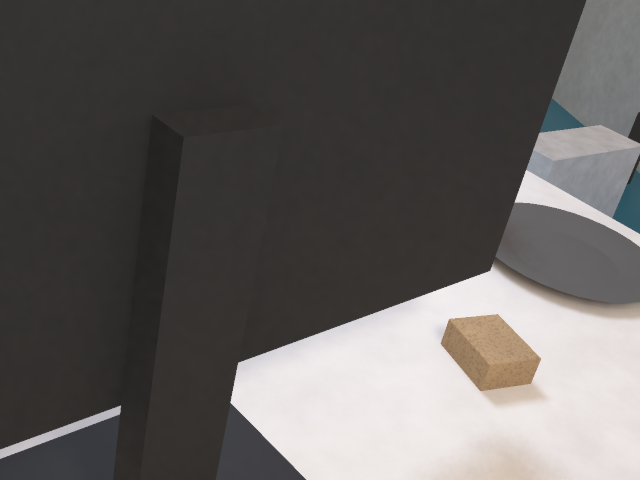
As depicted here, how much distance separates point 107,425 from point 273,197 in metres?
0.232

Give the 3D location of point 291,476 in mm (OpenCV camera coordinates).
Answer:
(-20, 162, 551)

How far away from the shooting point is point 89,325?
38.9 cm

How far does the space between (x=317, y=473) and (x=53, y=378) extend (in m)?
0.243

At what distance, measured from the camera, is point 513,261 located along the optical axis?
896mm

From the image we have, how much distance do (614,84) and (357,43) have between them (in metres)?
4.235

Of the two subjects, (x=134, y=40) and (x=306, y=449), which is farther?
(x=306, y=449)

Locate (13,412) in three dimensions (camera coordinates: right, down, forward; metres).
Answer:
(-0.146, 0.082, 0.384)

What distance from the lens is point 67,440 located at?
538 millimetres

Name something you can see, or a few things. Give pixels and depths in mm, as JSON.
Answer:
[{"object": "plate", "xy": [571, 254], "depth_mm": 961}]

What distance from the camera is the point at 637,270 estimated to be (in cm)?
94.4

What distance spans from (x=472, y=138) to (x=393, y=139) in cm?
8.2

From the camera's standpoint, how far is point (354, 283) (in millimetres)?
527

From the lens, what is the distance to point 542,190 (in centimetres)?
113.4

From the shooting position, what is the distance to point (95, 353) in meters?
0.401

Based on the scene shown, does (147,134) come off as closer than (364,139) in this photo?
Yes

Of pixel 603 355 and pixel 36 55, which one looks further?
pixel 603 355

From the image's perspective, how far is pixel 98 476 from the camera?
0.517 metres
